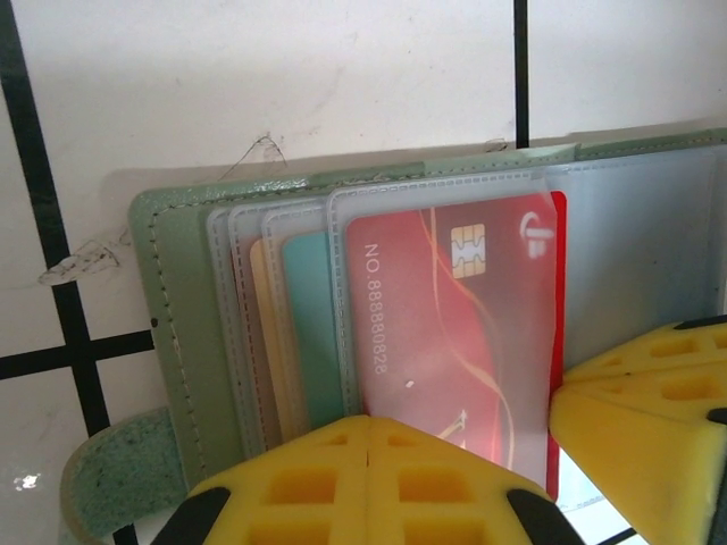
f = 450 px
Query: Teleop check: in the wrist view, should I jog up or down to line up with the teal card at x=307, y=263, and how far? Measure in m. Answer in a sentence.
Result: For the arm to point straight at the teal card at x=307, y=263, its up/down shift in the gripper's own frame is 0.037 metres up.
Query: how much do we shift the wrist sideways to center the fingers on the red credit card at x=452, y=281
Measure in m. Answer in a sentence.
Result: The lateral move that lines the hand up with the red credit card at x=452, y=281 is 0.018 metres right.
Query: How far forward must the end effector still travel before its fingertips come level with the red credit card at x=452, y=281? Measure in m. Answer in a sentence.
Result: Moving straight along its axis, the tool tip reaches the level of the red credit card at x=452, y=281 after 0.016 metres.
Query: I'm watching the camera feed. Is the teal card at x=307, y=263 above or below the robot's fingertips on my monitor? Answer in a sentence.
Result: In the picture, the teal card at x=307, y=263 is above the robot's fingertips.
